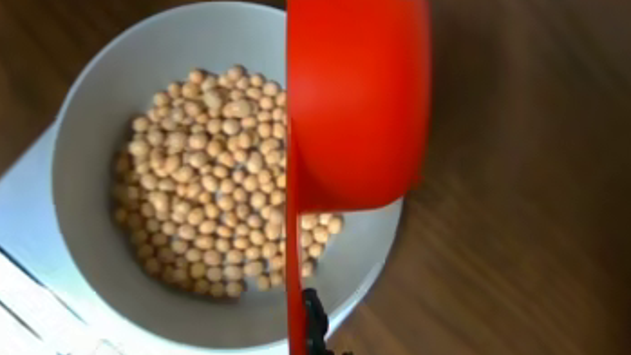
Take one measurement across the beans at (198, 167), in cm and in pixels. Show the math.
True size ≈ 8.9 cm
Edge pixels: (196, 292), (200, 69)
Apparent size = sqrt((200 - 196)^2 + (292 - 69)^2) = 223 px
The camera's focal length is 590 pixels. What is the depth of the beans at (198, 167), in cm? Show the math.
Depth = focal length * true size / apparent size = 590 * 8.9 / 223 = 23.5 cm
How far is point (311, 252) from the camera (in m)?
0.238
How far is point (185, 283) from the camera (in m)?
0.233
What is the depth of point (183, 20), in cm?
20.5
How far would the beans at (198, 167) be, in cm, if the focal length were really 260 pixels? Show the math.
Depth = focal length * true size / apparent size = 260 * 8.9 / 223 = 10.4 cm
